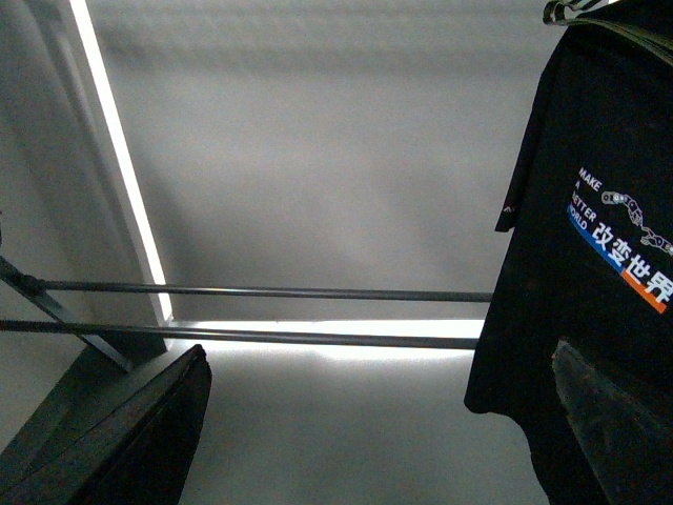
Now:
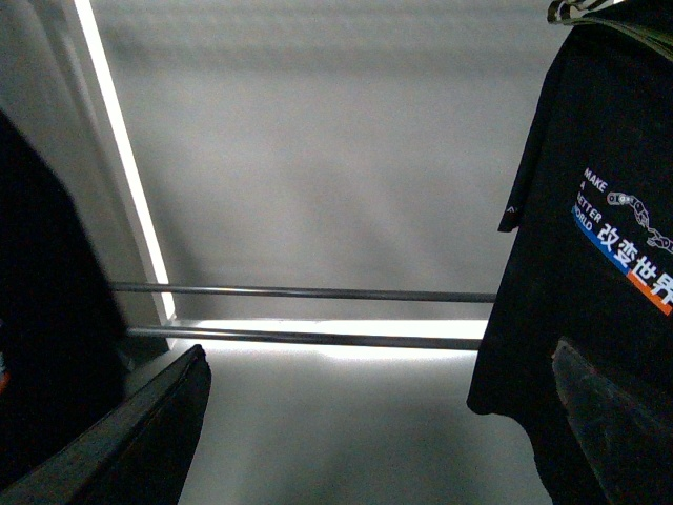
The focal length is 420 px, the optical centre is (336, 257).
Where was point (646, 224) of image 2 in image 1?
[640, 223]
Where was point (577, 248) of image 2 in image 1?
[572, 247]
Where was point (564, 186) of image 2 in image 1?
[559, 186]
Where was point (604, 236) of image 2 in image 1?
[598, 235]
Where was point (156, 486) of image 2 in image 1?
on the gripper
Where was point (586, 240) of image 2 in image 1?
[581, 239]
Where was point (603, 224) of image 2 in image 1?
[597, 223]
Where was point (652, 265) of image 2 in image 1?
[646, 264]
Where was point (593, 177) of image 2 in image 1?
[588, 176]
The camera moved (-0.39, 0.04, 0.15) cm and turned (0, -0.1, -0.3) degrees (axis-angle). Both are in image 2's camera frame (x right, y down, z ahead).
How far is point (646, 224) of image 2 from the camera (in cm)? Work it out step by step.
Same point in image 1: (640, 223)
Lens distortion: small
Corrected for the turn = (640, 223) rotated by (0, 0.1, 0.3) degrees = (641, 225)
Shift in x = 641 − 646 = -5 px, too small to triangulate
Depth ≈ 49.2 cm
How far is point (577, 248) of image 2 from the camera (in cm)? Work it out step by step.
Same point in image 1: (572, 247)
Lens distortion: small
Corrected for the turn = (572, 247) rotated by (0, 0.1, 0.3) degrees = (573, 248)
Shift in x = 573 − 577 = -4 px, too small to triangulate
Depth ≈ 61.5 cm
